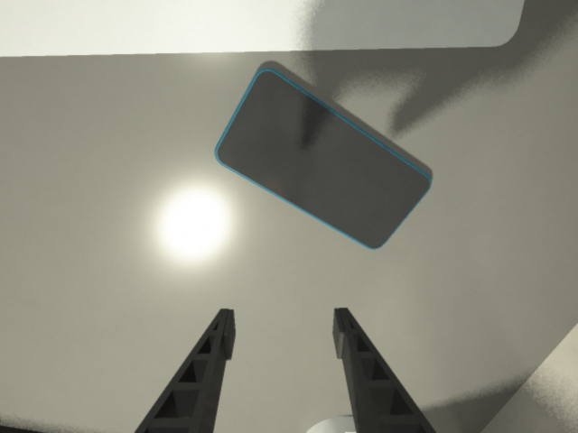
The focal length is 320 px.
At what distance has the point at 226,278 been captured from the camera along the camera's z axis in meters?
0.27

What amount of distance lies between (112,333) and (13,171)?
152 millimetres

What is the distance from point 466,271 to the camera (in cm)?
28.0

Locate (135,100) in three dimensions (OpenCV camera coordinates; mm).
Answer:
(-101, -76, 211)

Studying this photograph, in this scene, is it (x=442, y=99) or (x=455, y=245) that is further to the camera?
(x=455, y=245)

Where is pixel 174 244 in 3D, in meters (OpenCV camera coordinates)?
(-0.090, 0.022, 0.255)

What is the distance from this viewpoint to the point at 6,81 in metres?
0.20

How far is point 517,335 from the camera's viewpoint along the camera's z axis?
31.3 centimetres

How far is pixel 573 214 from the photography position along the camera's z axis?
262mm

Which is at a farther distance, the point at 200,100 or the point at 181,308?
the point at 181,308

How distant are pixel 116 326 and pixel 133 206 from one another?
4.65 inches

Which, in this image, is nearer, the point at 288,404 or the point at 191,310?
the point at 191,310

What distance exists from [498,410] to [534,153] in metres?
0.29

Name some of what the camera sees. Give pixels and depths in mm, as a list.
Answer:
- phone (319, 161): 226 mm

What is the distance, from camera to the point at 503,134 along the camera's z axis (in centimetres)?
23.3

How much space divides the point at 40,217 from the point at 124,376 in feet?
0.55

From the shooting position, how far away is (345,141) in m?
0.22

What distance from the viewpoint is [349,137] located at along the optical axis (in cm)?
22.0
